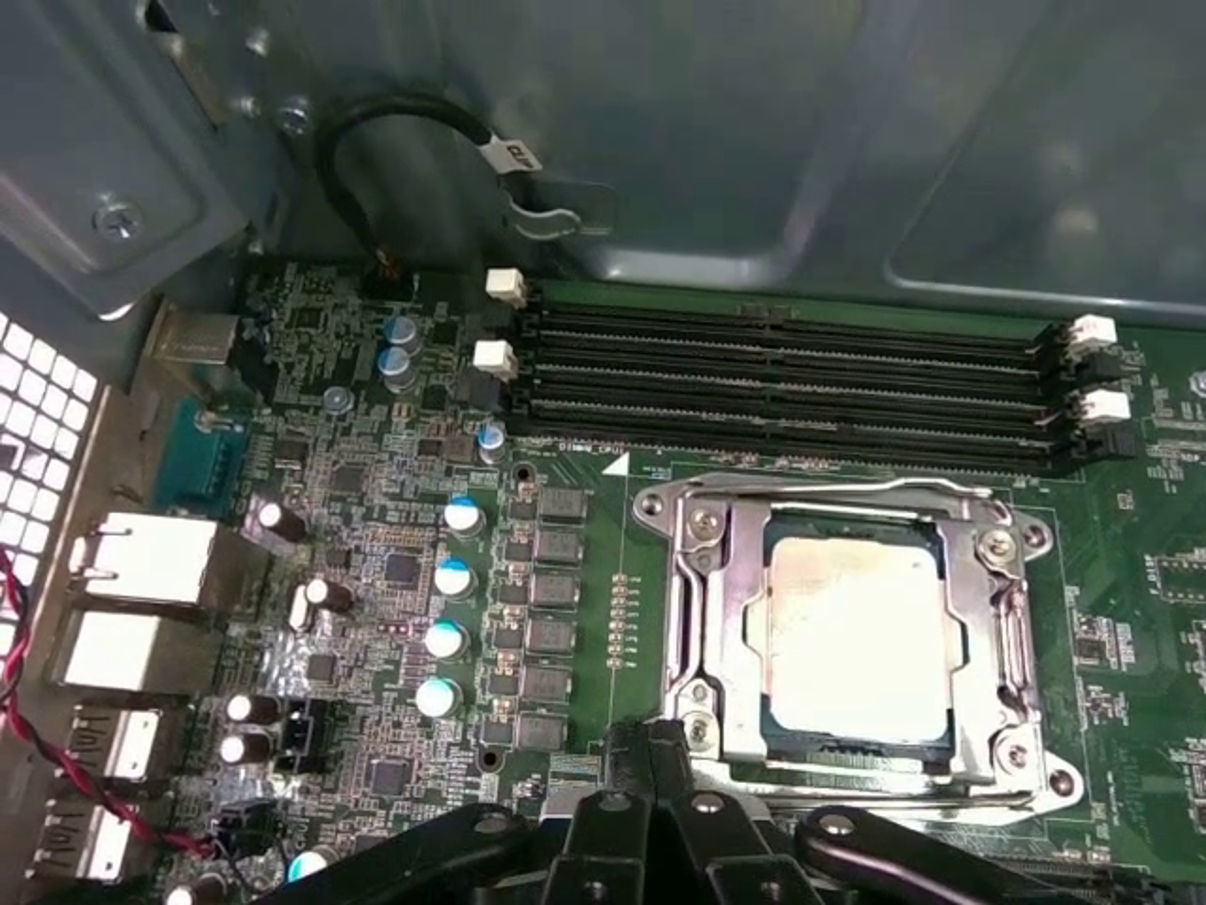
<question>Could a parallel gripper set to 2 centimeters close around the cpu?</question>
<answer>no</answer>
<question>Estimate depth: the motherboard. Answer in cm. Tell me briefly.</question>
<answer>Approximately 17.9 centimeters.</answer>
